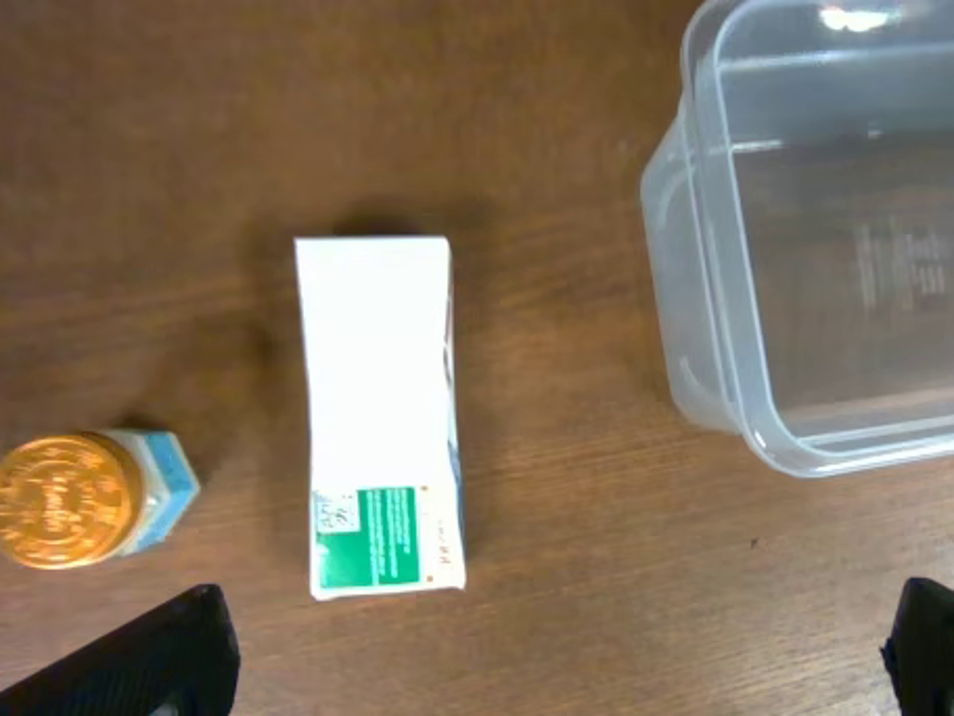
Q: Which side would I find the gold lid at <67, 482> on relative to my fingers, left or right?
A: left
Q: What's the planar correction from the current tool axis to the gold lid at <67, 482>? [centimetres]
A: 14.3 centimetres to the left / 3.9 centimetres down
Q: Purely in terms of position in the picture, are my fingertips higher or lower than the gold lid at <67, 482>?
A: lower
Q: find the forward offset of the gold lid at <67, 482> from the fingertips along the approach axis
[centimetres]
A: around 8.8 centimetres
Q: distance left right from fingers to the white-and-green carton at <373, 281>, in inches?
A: 2.6 inches to the left
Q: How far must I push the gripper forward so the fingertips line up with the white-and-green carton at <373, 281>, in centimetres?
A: around 14.8 centimetres
